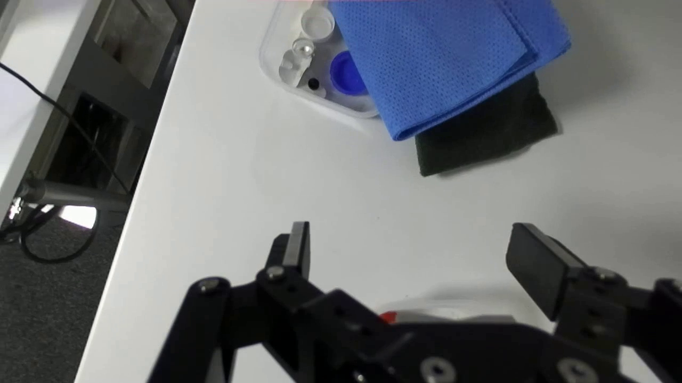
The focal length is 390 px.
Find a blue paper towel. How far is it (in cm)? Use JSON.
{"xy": [441, 51], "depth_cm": 28.1}
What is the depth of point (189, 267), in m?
0.32
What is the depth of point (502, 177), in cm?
35.6
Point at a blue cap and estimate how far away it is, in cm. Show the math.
Location: (347, 80)
Opposite edges: (335, 57), (353, 95)
Apparent span = √((353 - 335)² + (95 - 57)²) = 42 px
Actual span ≈ 3.6 cm
Distance from the camera = focal length · actual span / apparent span = 390 · 3.6 / 42 = 33.4 cm
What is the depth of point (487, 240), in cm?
34.9
